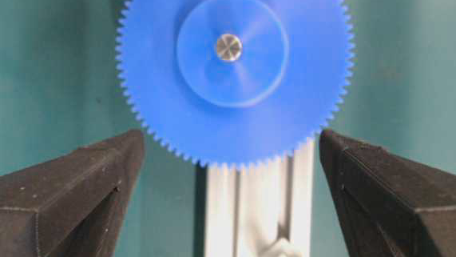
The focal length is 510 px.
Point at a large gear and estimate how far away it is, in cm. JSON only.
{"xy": [235, 48], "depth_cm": 24.4}
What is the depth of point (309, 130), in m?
0.27
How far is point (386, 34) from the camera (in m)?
0.32
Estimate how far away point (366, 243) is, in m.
0.13
